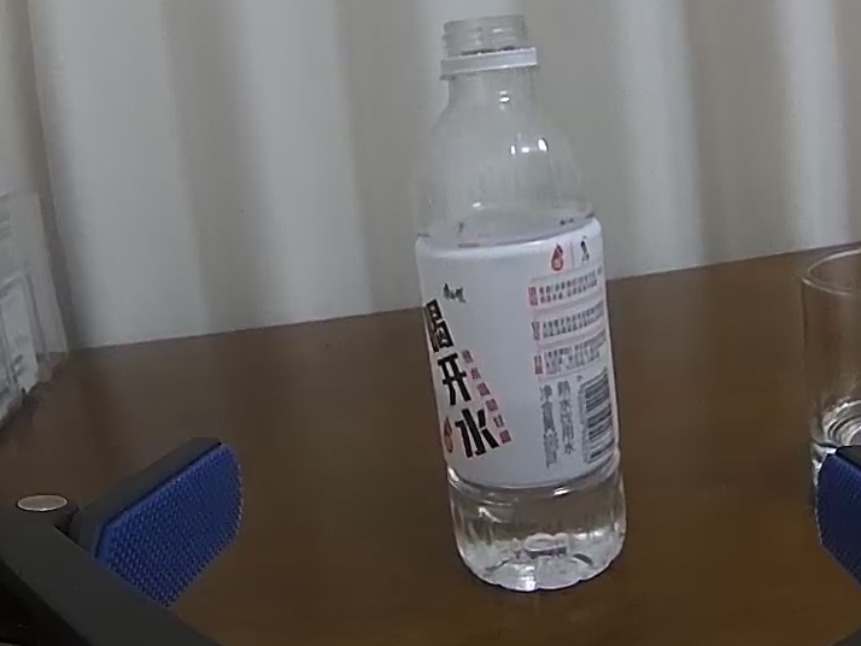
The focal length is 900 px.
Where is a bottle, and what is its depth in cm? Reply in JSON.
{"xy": [509, 232], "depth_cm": 25.1}
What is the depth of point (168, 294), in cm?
60.4
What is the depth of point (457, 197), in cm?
25.6
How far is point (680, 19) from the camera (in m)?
0.648
